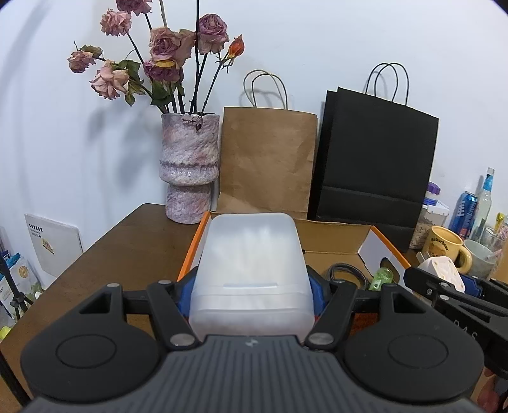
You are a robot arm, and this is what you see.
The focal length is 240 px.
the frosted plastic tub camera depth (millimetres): 105
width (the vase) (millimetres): 127
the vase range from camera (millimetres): 447
